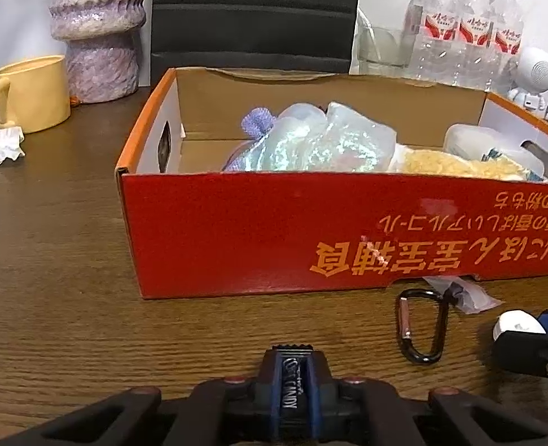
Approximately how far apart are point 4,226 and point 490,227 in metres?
0.32

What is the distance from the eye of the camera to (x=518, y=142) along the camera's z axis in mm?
358

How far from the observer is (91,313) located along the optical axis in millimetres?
199

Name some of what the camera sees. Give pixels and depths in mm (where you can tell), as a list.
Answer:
- black carabiner (421, 324): 201 mm
- small clear wrapper (464, 294)
- yellow mug (23, 96): 404 mm
- small black candy packet (294, 381)
- red cardboard box (354, 240): 201 mm

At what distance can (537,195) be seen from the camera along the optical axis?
19.9cm

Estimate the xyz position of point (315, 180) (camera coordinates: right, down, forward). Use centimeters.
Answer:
(1.8, -1.8, 17.9)

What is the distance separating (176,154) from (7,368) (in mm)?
223

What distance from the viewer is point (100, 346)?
7.09 inches

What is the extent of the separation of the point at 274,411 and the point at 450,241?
0.15 metres

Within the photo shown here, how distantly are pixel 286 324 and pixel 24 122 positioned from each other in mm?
407

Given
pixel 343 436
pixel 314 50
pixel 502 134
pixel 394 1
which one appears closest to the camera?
pixel 343 436

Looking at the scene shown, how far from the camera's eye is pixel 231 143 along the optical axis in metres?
0.40

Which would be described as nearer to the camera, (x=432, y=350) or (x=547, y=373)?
(x=547, y=373)

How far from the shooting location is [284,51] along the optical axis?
0.51 m

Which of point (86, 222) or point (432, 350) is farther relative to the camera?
point (86, 222)

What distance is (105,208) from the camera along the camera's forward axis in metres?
0.29

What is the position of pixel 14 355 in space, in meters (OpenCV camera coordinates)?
(-0.127, 0.061, 0.169)

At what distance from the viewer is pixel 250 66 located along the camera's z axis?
51.2cm
